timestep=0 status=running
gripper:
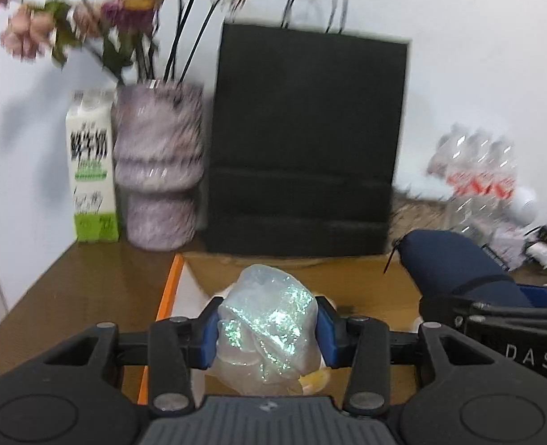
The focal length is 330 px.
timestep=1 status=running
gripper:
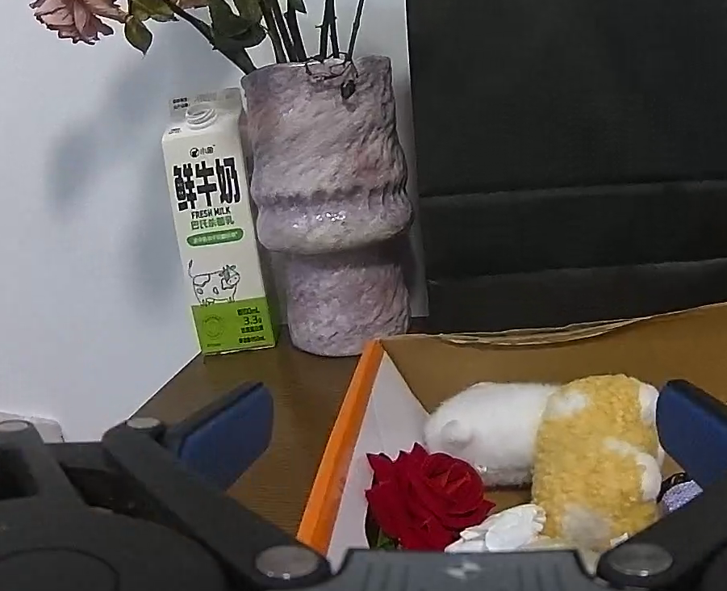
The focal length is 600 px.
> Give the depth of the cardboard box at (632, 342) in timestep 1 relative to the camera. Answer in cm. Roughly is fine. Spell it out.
thirty-two centimetres
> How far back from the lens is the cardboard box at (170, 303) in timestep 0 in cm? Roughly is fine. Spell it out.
twenty-five centimetres
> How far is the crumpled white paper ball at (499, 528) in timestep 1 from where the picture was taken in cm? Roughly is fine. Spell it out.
twenty centimetres
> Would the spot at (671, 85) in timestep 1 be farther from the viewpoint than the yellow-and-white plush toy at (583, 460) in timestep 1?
yes
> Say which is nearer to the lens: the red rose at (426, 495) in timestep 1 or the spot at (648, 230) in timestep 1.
the red rose at (426, 495) in timestep 1
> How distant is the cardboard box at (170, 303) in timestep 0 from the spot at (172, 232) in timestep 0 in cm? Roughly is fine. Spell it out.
twenty-four centimetres
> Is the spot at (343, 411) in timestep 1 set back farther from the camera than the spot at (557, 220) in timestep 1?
no
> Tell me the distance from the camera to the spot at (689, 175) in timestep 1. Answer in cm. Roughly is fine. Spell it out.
forty centimetres
